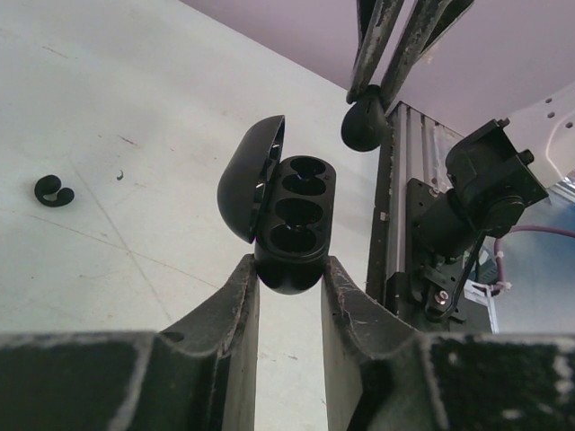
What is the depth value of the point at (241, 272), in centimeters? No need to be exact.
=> 12 centimeters.
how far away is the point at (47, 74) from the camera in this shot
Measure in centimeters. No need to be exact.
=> 39 centimeters.
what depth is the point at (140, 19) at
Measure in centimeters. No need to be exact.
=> 51 centimeters.
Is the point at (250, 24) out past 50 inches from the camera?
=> No.
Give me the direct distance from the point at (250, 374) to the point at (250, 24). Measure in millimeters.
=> 645 millimeters.
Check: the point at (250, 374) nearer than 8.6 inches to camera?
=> Yes.
